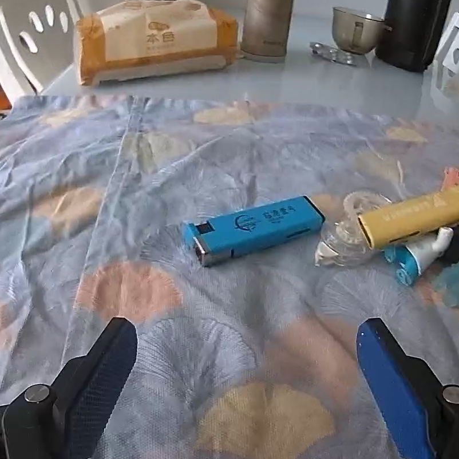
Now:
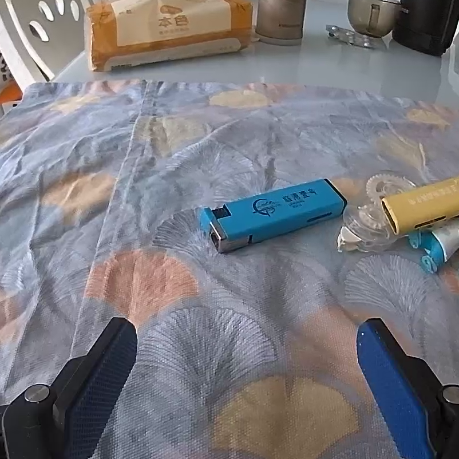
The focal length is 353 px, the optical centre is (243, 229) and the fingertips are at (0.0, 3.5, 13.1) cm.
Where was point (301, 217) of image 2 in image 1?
[280, 233]
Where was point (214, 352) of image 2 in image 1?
[198, 360]
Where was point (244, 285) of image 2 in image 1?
[225, 297]
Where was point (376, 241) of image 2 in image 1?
[353, 256]
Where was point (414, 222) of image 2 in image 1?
[389, 238]
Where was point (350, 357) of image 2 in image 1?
[326, 365]
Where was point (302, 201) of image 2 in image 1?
[282, 218]
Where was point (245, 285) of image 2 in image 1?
[227, 297]
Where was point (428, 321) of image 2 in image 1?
[402, 330]
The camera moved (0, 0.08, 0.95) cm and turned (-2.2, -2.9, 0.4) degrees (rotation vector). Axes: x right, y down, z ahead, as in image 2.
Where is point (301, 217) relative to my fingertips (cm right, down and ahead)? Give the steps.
In image 1: (280, 233)
Lens distortion: small
Corrected for the turn = (280, 233) rotated by (2.2, 2.9, -0.4) degrees = (298, 219)
Parallax in x = 298 - 301 = -3 px, too small to triangulate
Estimated depth ≈ 18.5 cm
Right of the camera = (x - centre x) × depth / focal length = (301 - 243) × 18.5 / 353 = 3.0 cm
Down from the camera = (y - centre y) × depth / focal length = (217 - 229) × 18.5 / 353 = -0.6 cm
Offset = (right, down, depth) - fingertips = (3.0, -0.6, 18.5) - (0.0, 3.5, 13.1) = (3.0, -4.1, 5.4) cm
Is that point where the fingertips would close? no
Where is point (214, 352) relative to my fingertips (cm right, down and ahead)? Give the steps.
In image 1: (198, 360)
Lens distortion: small
Corrected for the turn = (198, 360) rotated by (2.2, 2.9, -0.4) degrees = (217, 344)
Parallax in y = 344 - 352 = -8 px, too small to triangulate
Estimated depth ≈ 13.8 cm
Right of the camera ≈ -1.2 cm
Down from the camera ≈ 5.1 cm
Offset = (right, down, depth) - fingertips = (-1.2, 5.1, 13.8) - (0.0, 3.5, 13.1) = (-1.2, 1.6, 0.7) cm
Is that point where the fingertips would close? maybe
